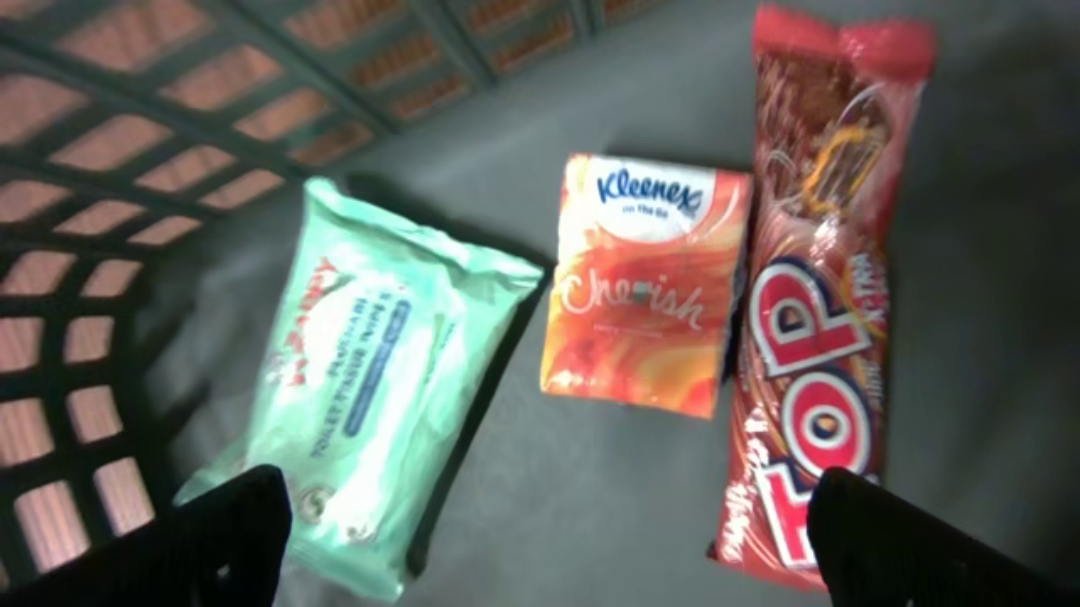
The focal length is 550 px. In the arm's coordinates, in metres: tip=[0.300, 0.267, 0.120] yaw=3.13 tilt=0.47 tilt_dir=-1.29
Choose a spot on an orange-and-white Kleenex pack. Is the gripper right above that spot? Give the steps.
Orange-and-white Kleenex pack: at (653, 213)
Spot straight below the gripper: (581, 398)
Offset right in the image ~ 0.023 m
Offset up in the image ~ 0.060 m
Image right, in the arm's axes = (cos(yaw), sin(yaw)) = (cos(3.13), sin(3.13)) = (-1.000, 0.012)
Image up, in the arm's axes = (-sin(yaw), cos(yaw)) = (-0.012, -1.000)
Move = offset right * image right + offset up * image up = 0.023 * (-1.000, 0.012) + 0.060 * (-0.012, -1.000) = (-0.024, -0.060) m
New position = tip + move = (0.300, 0.267) + (-0.024, -0.060) = (0.276, 0.207) m
Length of the move = sqrt((-0.024)**2 + (-0.060)**2) = 0.065 m
Lined up (within 0.02 m)? 0.065 >= 0.02, so no
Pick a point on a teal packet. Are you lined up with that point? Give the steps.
Teal packet: at (402, 297)
Spot straight below the gripper: (581, 398)
Offset right in the image ~ -0.057 m
Offset up in the image ~ 0.035 m
Image right, in the arm's axes = (cos(yaw), sin(yaw)) = (cos(3.13), sin(3.13)) = (-1.000, 0.012)
Image up, in the arm's axes = (-sin(yaw), cos(yaw)) = (-0.012, -1.000)
Move = offset right * image right + offset up * image up = -0.057 * (-1.000, 0.012) + 0.035 * (-0.012, -1.000) = (0.057, -0.036) m
New position = tip + move = (0.300, 0.267) + (0.057, -0.036) = (0.357, 0.231) m
Length of the move = sqrt(0.057**2 + (-0.036)**2) = 0.067 m
Lined up (within 0.02 m)? 0.067 >= 0.02, so no
